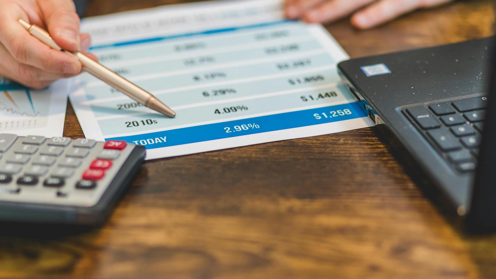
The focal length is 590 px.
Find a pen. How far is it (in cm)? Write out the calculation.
Position in the image: (104, 73)
Opposite edges: (19, 21), (173, 116)
Size in pixels = √((173 − 19)² + (116 − 21)²) = 181 px
True size ≈ 13.9 cm
Distance = focal length × true size ÷ size in pixels = 590 × 13.9 ÷ 181 = 45.3 cm
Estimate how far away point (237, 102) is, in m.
0.457
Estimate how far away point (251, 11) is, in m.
0.606
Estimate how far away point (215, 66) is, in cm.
51.0
